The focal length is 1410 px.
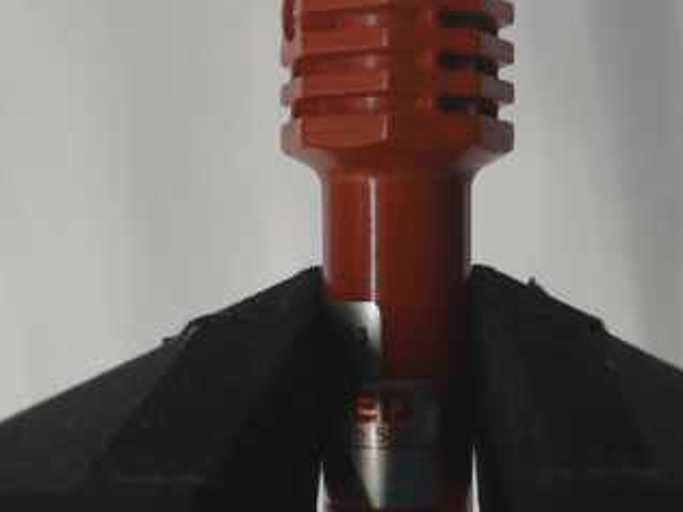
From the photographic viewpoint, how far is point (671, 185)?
0.713ft

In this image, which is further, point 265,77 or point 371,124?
point 265,77

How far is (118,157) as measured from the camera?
21.7 cm

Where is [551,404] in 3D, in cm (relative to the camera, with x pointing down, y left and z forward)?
(1.1, -1.5, 10.1)

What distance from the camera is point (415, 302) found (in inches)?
5.76

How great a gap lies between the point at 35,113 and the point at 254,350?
0.113m

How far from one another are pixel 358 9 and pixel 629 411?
6.1 cm

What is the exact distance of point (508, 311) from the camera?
0.426ft

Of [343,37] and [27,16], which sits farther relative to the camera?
[27,16]

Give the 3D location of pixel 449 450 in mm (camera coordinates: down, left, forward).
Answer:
(20, -11, 147)

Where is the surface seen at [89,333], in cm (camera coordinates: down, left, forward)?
(1.2, 4.0, 22.4)

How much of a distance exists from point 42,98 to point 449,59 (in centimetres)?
9.0

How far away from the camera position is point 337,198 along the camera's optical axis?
150 mm

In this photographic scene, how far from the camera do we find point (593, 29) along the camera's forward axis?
0.694 ft

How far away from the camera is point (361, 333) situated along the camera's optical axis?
14.7 cm

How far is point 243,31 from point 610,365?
11.7 centimetres

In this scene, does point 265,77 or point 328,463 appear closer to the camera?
point 328,463

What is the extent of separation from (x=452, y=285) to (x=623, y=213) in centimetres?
7.8

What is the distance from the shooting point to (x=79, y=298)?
223mm

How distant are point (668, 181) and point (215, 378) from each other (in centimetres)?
12.8

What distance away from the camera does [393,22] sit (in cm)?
14.2
